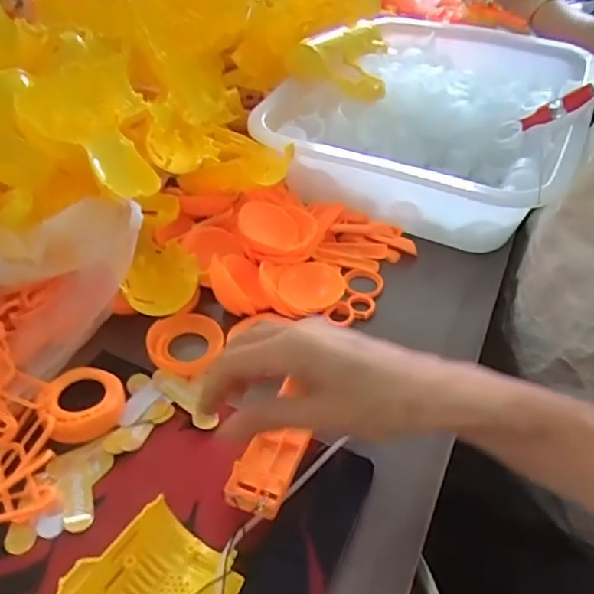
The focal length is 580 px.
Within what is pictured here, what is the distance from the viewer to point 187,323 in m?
0.46

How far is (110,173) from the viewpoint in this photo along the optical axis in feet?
1.45

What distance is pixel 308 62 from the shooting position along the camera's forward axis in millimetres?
608

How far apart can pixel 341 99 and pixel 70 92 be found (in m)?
0.28

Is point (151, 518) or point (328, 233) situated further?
point (328, 233)

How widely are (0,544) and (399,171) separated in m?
0.39

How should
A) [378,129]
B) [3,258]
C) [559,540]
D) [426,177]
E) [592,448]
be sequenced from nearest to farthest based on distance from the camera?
[592,448], [3,258], [559,540], [426,177], [378,129]

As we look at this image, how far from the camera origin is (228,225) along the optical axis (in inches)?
21.00

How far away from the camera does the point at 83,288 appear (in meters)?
0.45

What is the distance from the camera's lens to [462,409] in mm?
282

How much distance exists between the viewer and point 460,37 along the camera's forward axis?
753 millimetres

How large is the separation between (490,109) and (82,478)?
20.65 inches

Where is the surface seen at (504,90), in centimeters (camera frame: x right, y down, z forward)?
(23.1, -23.0, 64.7)

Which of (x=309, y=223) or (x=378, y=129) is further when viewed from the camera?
(x=378, y=129)

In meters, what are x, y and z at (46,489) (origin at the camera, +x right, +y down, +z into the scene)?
(-0.156, 0.120, 0.361)

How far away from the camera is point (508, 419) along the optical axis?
0.28m

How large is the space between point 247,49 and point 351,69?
0.18 metres

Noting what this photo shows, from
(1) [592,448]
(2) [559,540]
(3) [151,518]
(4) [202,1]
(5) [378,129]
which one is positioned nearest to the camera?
(1) [592,448]

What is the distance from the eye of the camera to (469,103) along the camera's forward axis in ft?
2.03

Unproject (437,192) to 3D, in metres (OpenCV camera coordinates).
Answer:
(0.116, -0.086, 0.480)

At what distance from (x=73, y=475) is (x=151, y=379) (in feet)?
0.27

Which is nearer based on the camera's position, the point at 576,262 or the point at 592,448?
the point at 592,448

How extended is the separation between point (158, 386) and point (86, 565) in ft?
0.46
